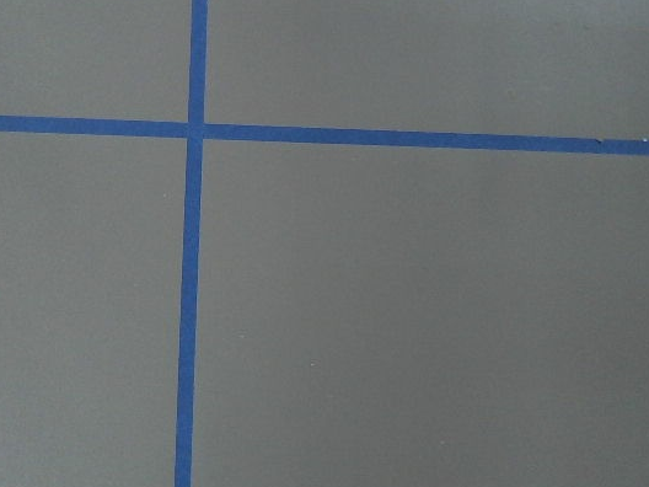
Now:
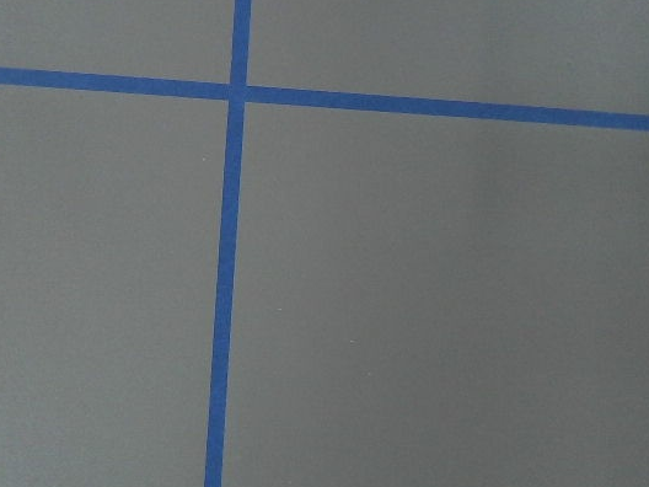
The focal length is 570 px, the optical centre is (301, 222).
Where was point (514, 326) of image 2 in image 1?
[468, 344]
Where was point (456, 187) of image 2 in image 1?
[407, 213]
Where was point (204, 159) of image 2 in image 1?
[166, 194]
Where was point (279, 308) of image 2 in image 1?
[242, 334]
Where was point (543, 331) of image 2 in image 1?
[496, 347]
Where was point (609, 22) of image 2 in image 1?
[546, 52]
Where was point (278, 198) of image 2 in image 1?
[237, 229]
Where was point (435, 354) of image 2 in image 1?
[393, 374]
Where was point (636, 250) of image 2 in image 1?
[581, 267]
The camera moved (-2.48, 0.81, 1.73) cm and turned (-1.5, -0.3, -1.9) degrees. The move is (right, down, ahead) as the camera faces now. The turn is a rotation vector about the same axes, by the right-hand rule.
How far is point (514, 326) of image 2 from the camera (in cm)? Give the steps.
Match in image 1: (468, 344)
Lens distortion: small
Corrected for the turn = (468, 344) rotated by (1.5, 0.3, 1.9) degrees = (466, 334)
Disparity in x = 466 - 514 = -48 px
Pixels from centre = 466 - 301 = 165 px
Depth = (focal length * move right - pixels from centre * move ahead) / disparity = (570 * (-2.48) - 165 * 1.73) / (-48) = (-1413.6 - 285.45) / (-48) = -1699.05 / (-48) = 35.4 cm
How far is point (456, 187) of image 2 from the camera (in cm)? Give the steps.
Match in image 1: (407, 213)
Lens distortion: small
Corrected for the turn = (407, 213) rotated by (1.5, 0.3, 1.9) degrees = (411, 202)
Disparity in x = 411 - 456 = -45 px
Pixels from centre = 411 - 301 = 110 px
Depth = (focal length * move right - pixels from centre * move ahead) / disparity = (570 * (-2.48) - 110 * 1.73) / (-45) = (-1413.6 - 190.3) / (-45) = -1603.9 / (-45) = 35.6 cm
